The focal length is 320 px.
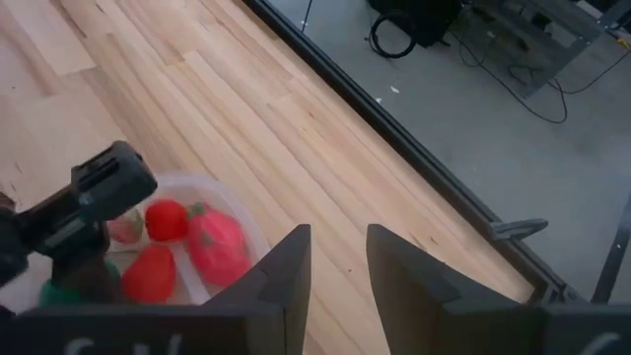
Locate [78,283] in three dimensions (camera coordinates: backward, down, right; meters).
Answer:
(-0.177, 0.058, -0.131)

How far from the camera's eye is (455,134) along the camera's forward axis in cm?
190.0

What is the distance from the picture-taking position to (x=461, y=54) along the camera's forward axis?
7.854ft

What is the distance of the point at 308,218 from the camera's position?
35.3 centimetres

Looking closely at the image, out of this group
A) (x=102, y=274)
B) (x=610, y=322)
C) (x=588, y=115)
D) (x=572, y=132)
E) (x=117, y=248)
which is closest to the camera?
(x=610, y=322)

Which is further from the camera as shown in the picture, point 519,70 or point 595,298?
point 519,70

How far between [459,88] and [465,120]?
303 millimetres

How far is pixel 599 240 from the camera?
5.882 ft

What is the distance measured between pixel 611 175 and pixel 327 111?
104.26 inches

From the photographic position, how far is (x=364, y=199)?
1.275ft

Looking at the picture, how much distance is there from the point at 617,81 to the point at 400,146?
3.805 metres

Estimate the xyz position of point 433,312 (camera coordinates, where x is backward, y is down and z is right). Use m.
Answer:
(-0.061, 0.025, 0.023)

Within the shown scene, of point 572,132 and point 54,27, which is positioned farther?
point 572,132

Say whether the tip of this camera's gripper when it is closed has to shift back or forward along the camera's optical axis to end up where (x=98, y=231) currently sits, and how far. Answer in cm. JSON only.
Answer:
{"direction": "forward", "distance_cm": 6.4}

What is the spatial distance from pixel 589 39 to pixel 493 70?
57.4 cm

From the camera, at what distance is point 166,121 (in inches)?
14.42

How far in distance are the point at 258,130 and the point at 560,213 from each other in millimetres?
2067

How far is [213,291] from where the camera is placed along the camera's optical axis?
0.280 meters

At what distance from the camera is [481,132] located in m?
1.981

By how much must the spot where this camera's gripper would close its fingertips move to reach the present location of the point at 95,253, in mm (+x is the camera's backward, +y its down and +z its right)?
(-70, 24, -134)

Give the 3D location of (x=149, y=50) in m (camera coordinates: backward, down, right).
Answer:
(-0.415, -0.169, -0.215)

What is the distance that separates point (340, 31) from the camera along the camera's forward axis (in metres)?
2.116

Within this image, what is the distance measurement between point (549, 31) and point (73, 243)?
3.098 meters

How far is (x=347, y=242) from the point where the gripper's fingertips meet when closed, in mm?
249

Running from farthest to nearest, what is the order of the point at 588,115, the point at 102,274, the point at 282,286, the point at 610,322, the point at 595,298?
the point at 588,115, the point at 595,298, the point at 102,274, the point at 282,286, the point at 610,322

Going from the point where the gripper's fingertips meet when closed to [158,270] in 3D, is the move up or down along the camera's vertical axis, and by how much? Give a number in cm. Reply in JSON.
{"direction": "down", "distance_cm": 5.3}

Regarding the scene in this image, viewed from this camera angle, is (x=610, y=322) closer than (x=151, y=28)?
Yes
